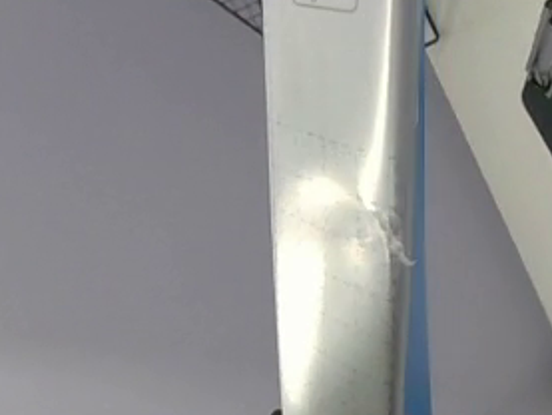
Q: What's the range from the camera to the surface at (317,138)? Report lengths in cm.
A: 9.1 centimeters
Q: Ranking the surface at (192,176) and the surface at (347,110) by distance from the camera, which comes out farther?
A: the surface at (192,176)
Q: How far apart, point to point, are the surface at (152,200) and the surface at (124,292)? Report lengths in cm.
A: 11.1 centimeters
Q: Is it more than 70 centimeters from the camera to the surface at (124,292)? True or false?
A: true
